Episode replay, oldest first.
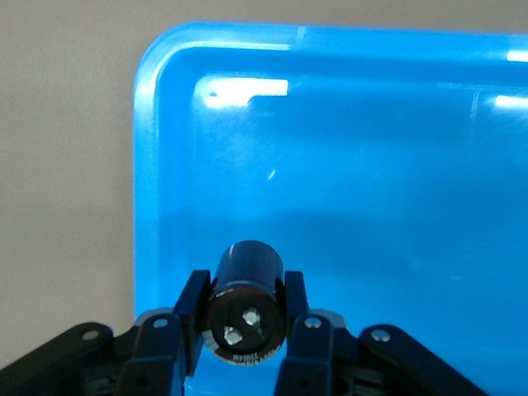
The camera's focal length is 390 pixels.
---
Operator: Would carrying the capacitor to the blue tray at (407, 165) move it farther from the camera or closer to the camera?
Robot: Farther.
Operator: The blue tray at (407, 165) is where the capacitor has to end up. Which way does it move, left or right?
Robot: Right.
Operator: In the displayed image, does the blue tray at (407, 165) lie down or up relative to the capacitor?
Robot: Up.
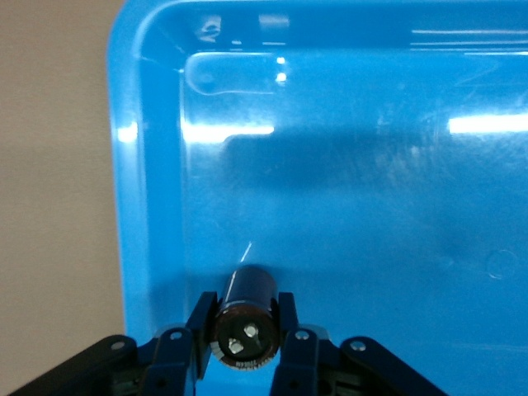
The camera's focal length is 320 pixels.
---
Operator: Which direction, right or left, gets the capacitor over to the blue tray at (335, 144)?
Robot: Right.
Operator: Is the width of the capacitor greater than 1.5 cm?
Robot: Yes.
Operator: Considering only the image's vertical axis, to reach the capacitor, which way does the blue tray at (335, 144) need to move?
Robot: Down.
